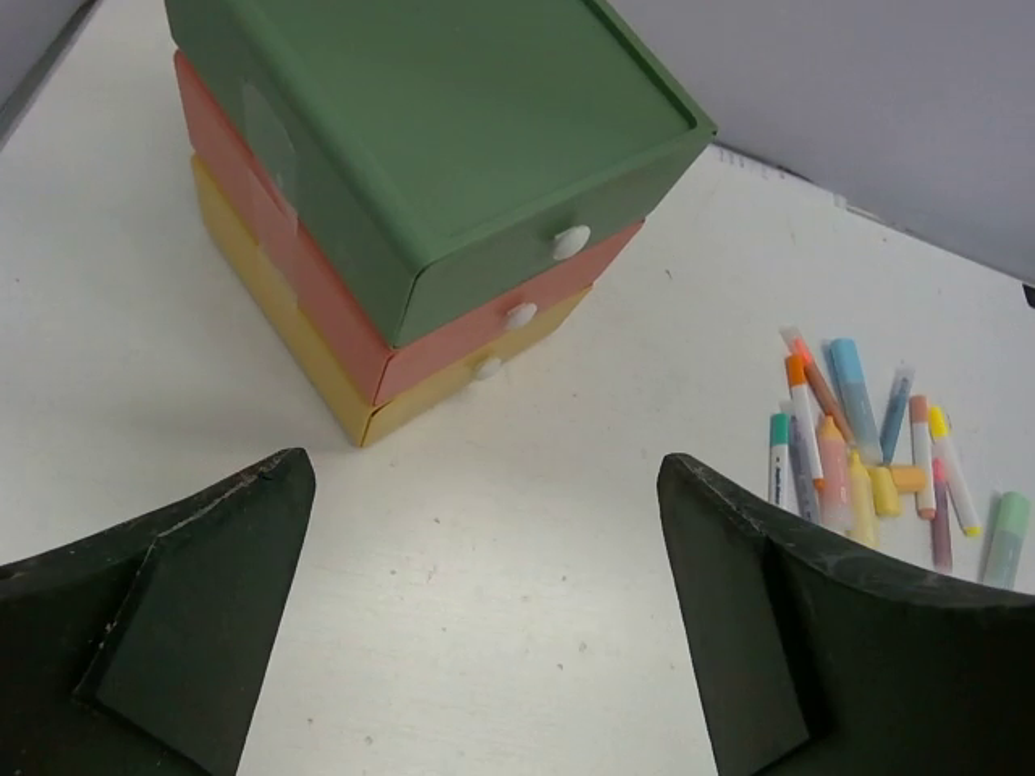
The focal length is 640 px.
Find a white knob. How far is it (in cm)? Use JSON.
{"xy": [570, 241], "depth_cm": 29.5}
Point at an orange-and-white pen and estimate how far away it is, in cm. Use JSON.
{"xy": [796, 343], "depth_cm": 58.0}
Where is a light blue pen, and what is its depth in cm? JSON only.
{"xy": [903, 375], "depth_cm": 61.0}
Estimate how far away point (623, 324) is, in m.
0.528
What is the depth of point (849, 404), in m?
0.563
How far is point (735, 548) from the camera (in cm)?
9.9
